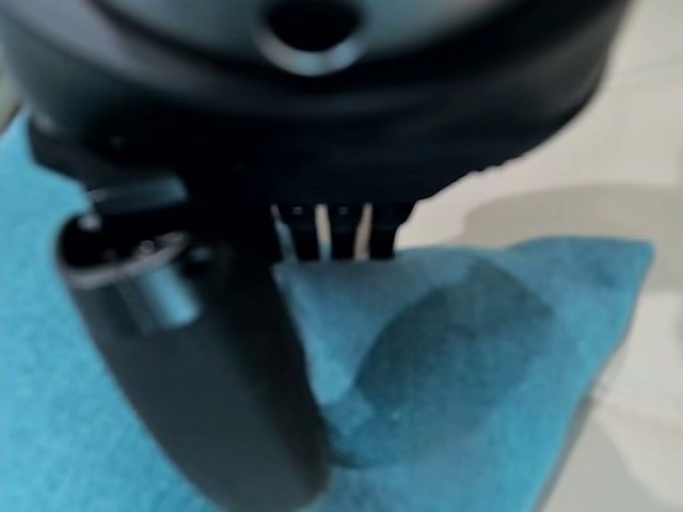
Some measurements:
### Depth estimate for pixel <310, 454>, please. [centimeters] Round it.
The range from the camera to pixel <310, 454> is 8 cm.

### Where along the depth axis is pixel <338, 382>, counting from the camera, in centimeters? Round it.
Pixel <338, 382> is at a depth of 11 cm.

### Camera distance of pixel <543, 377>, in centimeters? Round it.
Pixel <543, 377> lies at roughly 13 cm from the camera.

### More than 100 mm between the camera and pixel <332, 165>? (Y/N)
N

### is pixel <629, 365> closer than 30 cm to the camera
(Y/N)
Y

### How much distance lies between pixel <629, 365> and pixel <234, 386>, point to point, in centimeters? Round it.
Pixel <234, 386> lies at a distance from pixel <629, 365> of about 18 cm.

